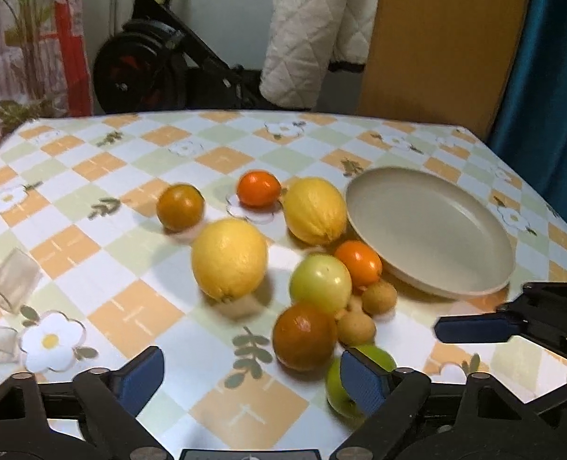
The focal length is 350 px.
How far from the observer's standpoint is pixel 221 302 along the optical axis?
240 millimetres

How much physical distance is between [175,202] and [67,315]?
133mm

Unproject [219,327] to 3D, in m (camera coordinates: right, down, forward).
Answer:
(-0.046, 0.070, 0.245)

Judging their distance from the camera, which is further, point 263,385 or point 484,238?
point 484,238

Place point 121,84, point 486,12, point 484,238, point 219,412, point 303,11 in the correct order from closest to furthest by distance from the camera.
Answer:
point 219,412
point 484,238
point 486,12
point 303,11
point 121,84

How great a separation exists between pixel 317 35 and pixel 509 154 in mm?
540

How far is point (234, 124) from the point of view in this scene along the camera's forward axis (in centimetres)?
51.8

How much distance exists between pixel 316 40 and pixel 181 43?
0.57 metres

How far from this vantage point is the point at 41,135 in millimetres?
463

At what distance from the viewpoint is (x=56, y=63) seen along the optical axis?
2.712 ft

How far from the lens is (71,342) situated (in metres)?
0.21

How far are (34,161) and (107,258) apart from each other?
0.26 metres

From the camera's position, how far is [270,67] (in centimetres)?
88.8

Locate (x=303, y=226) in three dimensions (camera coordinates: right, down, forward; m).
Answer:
(0.017, -0.003, 0.299)

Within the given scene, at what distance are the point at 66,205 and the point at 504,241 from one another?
48.4 cm

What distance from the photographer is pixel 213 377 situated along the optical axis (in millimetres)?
214

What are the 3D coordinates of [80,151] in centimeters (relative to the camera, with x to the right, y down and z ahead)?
(-27.7, -11.8, 42.2)

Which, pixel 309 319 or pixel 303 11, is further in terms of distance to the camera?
pixel 303 11

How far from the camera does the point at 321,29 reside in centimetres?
78.6

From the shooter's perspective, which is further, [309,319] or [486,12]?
[486,12]

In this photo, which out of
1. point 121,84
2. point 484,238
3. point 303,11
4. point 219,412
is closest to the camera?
point 219,412

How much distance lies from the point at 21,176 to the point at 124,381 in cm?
41.4

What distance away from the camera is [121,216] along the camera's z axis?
1.069ft
